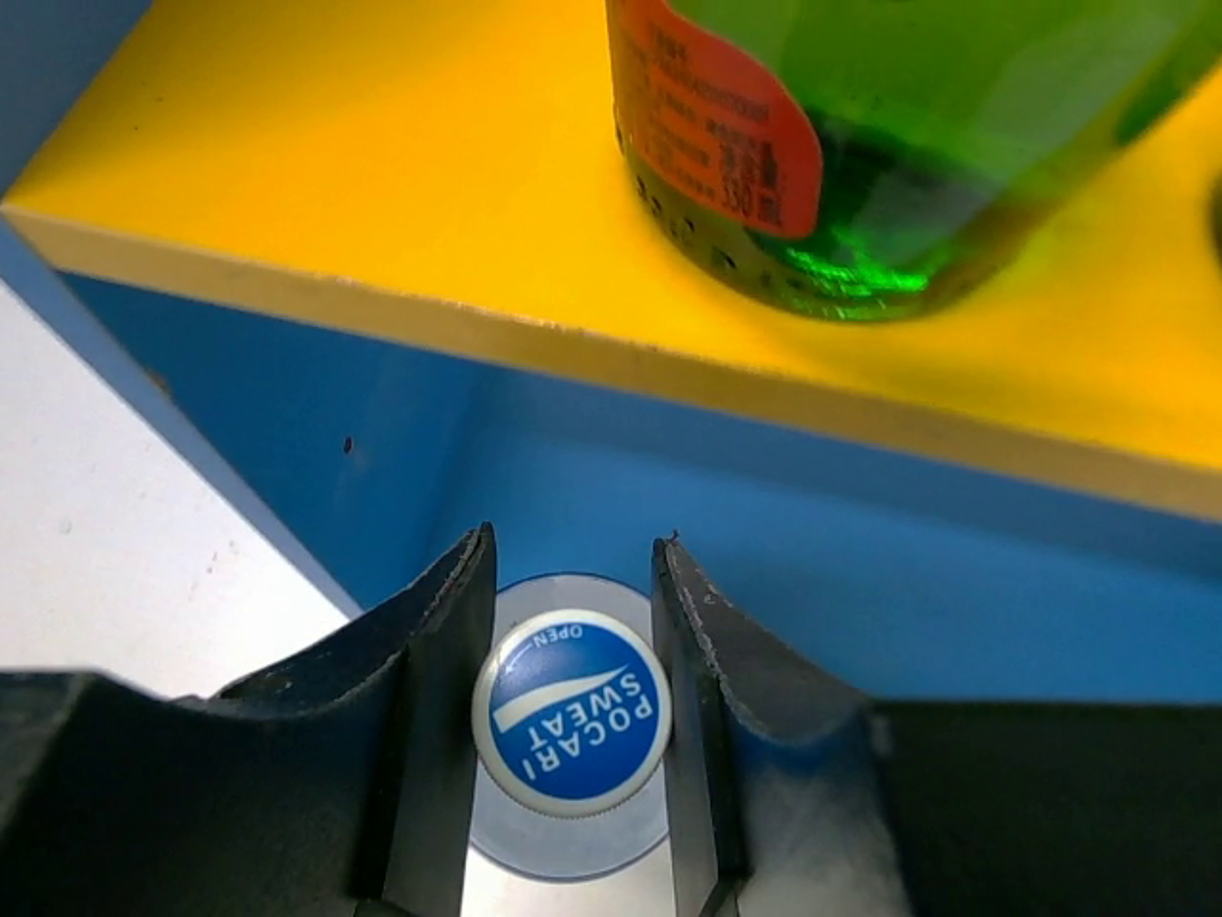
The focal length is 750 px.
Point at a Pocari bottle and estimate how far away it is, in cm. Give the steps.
Location: (571, 711)
Edge pixels: (572, 610), (572, 816)
Size in the image = 816 - 610 = 206 px
Real size ≈ 2.8 cm
Depth = focal length · real size / size in the image = 750 · 2.8 / 206 = 10.2 cm
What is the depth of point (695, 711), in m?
0.078
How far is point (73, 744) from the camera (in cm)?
3.6
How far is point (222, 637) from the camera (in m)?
0.342
